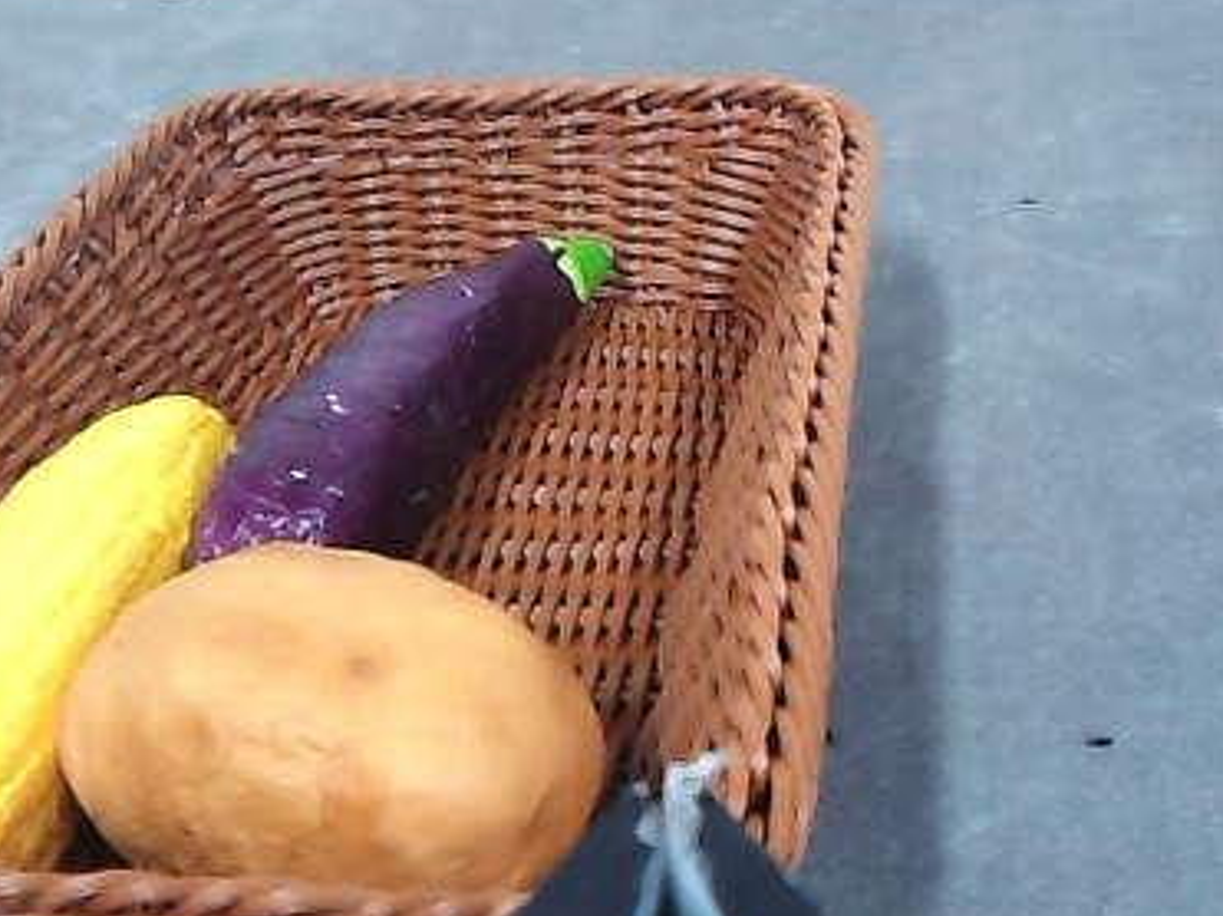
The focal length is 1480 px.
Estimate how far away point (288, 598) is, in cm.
22.4
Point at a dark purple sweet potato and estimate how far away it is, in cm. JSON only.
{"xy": [397, 400], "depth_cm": 30.3}
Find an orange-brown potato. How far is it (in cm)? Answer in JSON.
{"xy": [331, 719], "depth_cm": 20.7}
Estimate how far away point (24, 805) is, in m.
0.232
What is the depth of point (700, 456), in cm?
35.2
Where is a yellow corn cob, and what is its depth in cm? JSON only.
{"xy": [1, 634], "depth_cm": 24.7}
